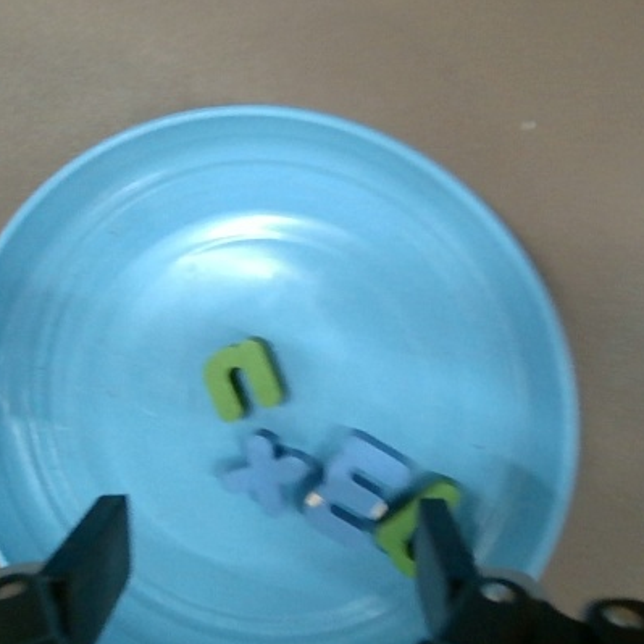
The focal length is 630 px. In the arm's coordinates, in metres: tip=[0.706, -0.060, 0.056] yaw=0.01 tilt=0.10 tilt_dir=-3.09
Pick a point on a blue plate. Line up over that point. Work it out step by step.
Blue plate: at (81, 270)
Going straight down, the gripper lands at: (294, 477)
Gap right in the picture: about -0.069 m
Gap up in the picture: about 0.072 m
Picture right, in the arm's axes = (cos(yaw), sin(yaw)) = (cos(0.01), sin(0.01)) = (1.000, 0.010)
Picture up, in the arm's axes = (-sin(yaw), cos(yaw)) = (-0.010, 1.000)
Move = gap right * picture right + gap up * picture up = -0.069 * (1.000, 0.010) + 0.072 * (-0.010, 1.000) = (-0.070, 0.071) m
Target = tip + move = (0.706, -0.060) + (-0.070, 0.071) = (0.636, 0.011) m
Length of the move = sqrt((-0.070)^2 + 0.071^2) = 0.100 m
Lined up before the move (within 0.02 m)? 0.100 >= 0.02, so no
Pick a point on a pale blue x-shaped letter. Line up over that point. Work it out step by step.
Pale blue x-shaped letter: at (268, 472)
Going straight down, the gripper lands at: (294, 477)
Gap right in the picture: about -0.009 m
Gap up in the picture: about 0.002 m
Picture right, in the arm's axes = (cos(yaw), sin(yaw)) = (cos(0.01), sin(0.01)) = (1.000, 0.010)
Picture up, in the arm's axes = (-sin(yaw), cos(yaw)) = (-0.010, 1.000)
Move = gap right * picture right + gap up * picture up = -0.009 * (1.000, 0.010) + 0.002 * (-0.010, 1.000) = (-0.009, 0.002) m
Target = tip + move = (0.706, -0.060) + (-0.009, 0.002) = (0.697, -0.058) m
Length of the move = sqrt((-0.009)^2 + 0.002^2) = 0.009 m
Lined up before the move (within 0.02 m)? 0.009 < 0.02, so yes
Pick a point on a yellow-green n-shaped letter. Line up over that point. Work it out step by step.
Yellow-green n-shaped letter: at (246, 375)
Going straight down, the gripper lands at: (294, 477)
Gap right in the picture: about -0.017 m
Gap up in the picture: about 0.035 m
Picture right, in the arm's axes = (cos(yaw), sin(yaw)) = (cos(0.01), sin(0.01)) = (1.000, 0.010)
Picture up, in the arm's axes = (-sin(yaw), cos(yaw)) = (-0.010, 1.000)
Move = gap right * picture right + gap up * picture up = -0.017 * (1.000, 0.010) + 0.035 * (-0.010, 1.000) = (-0.017, 0.035) m
Target = tip + move = (0.706, -0.060) + (-0.017, 0.035) = (0.689, -0.025) m
Length of the move = sqrt((-0.017)^2 + 0.035^2) = 0.039 m
Lined up before the move (within 0.02 m)? 0.039 >= 0.02, so no
